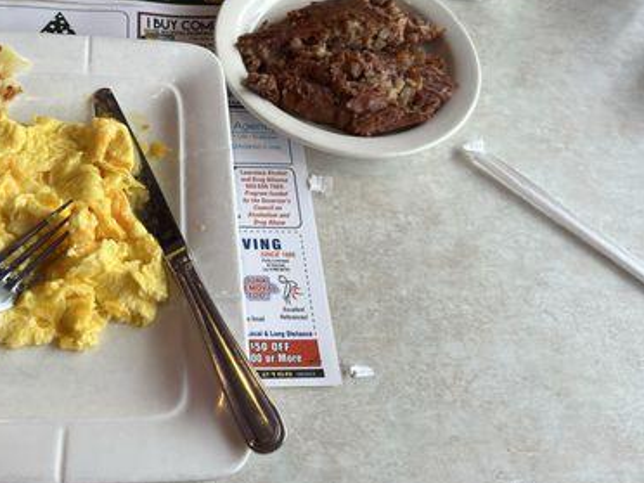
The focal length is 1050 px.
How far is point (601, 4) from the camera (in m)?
0.809
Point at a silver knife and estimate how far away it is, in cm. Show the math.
Location: (201, 303)
Opposite edges: (101, 89), (270, 449)
Size in the image = sqrt((270 - 101)^2 + (449 - 89)^2) = 398 px
True size ≈ 20.7 cm
Depth = focal length * true size / size in the image = 1050 * 20.7 / 398 = 54.6 cm
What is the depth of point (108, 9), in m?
0.743
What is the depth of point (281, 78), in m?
0.677
